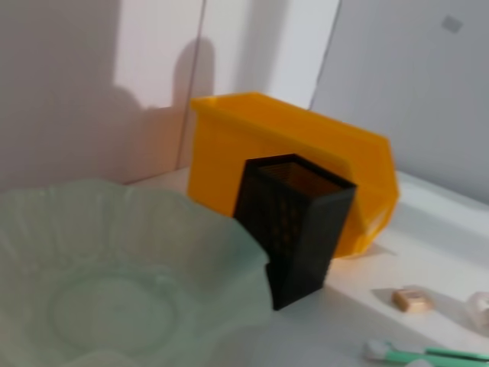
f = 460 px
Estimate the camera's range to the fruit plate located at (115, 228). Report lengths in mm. roughly 404 mm
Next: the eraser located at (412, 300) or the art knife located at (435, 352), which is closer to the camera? the art knife
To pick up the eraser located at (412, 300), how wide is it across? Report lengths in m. roughly 0.035 m
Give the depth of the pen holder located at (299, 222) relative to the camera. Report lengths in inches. roughly 14.1 in
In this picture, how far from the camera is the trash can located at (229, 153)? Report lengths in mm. roughly 494 mm
